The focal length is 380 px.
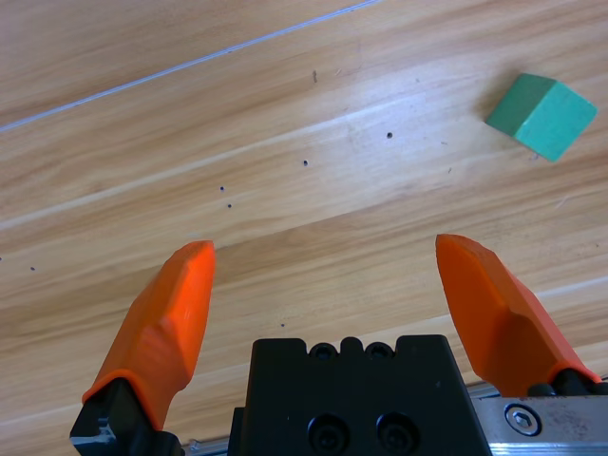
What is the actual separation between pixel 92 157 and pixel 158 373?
249 mm

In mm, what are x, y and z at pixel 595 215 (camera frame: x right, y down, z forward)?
(253, -14, 320)

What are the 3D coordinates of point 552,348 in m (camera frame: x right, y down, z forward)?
(0.056, 0.026, 0.083)

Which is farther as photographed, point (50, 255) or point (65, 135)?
point (50, 255)

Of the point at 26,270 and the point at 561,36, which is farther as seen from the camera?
the point at 26,270

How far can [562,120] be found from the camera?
0.24 meters

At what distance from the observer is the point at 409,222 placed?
0.32 meters

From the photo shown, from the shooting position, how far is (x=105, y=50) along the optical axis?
24.9cm

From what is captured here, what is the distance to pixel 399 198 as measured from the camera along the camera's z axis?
1.010 feet

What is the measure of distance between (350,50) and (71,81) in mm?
194

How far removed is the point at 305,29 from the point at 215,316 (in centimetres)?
26.1

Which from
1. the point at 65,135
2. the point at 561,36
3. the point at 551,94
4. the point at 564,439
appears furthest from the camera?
the point at 65,135

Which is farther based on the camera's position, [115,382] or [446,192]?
[446,192]

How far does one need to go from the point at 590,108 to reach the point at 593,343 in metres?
0.28

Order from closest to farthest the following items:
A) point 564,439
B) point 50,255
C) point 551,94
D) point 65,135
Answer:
1. point 564,439
2. point 551,94
3. point 65,135
4. point 50,255

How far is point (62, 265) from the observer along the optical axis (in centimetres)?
33.0

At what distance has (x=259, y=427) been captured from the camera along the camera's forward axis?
0.206ft

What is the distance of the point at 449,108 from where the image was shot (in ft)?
0.90

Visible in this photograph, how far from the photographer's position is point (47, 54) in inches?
9.82

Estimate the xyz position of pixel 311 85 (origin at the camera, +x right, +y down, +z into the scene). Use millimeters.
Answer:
(6, -103, 264)

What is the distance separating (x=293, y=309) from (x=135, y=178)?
0.18 metres

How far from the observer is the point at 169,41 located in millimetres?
248

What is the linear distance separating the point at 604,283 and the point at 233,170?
0.36 metres
